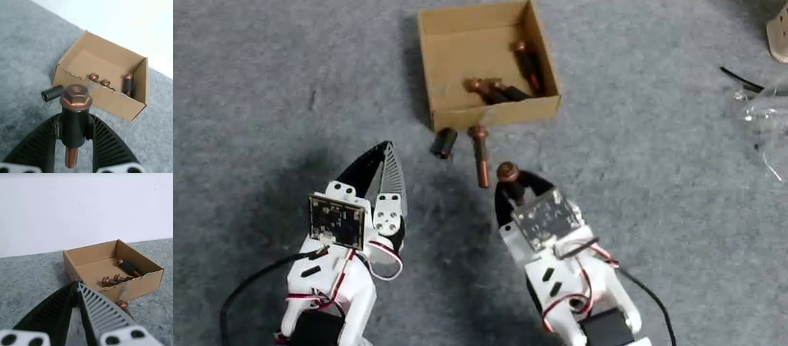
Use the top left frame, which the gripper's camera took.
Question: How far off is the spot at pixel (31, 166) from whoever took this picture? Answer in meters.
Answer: 0.073

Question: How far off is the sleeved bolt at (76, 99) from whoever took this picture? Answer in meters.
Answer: 0.095

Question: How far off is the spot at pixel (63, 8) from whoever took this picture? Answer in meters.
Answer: 0.475

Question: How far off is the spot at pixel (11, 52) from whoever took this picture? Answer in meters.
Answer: 0.308

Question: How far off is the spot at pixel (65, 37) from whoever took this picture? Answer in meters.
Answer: 0.412

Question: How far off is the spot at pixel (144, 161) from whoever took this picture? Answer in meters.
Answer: 0.237

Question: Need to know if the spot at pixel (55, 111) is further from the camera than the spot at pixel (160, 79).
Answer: nope

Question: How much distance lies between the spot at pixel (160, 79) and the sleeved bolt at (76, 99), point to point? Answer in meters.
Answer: 0.369

